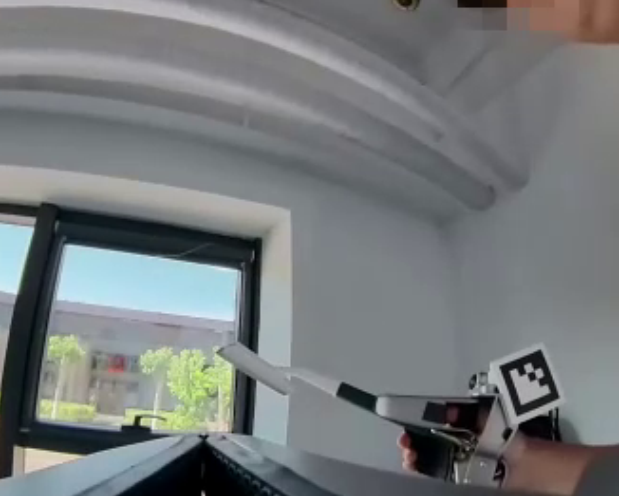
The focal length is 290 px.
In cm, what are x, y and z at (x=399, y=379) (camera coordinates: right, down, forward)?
(40.5, 52.9, 118.9)

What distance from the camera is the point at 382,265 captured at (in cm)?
134.2

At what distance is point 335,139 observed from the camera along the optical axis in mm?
1132

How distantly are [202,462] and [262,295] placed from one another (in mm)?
1101

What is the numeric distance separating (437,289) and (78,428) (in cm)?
176.5

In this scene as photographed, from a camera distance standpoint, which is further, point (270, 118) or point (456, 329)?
point (456, 329)

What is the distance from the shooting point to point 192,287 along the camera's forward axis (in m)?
1.17

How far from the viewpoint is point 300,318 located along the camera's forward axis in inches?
38.85

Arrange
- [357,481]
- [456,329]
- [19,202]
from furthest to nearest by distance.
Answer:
[456,329] > [19,202] > [357,481]

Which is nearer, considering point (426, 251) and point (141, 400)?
point (141, 400)

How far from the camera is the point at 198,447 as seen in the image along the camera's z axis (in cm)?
8.2

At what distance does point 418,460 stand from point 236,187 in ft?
3.16

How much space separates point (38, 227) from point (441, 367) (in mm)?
1921

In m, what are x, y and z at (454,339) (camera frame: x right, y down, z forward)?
(0.798, 0.452, 1.539)

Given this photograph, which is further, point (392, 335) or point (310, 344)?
point (392, 335)

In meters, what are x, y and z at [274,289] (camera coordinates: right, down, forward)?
(-0.129, 0.158, 1.096)

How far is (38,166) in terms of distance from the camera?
65.7cm

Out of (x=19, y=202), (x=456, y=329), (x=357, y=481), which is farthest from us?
(x=456, y=329)

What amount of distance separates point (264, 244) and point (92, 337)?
0.82 m

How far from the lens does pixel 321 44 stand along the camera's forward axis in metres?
0.77

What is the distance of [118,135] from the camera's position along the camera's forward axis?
33.69 inches

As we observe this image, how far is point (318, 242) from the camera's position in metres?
1.16

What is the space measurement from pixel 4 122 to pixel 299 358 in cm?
136.6
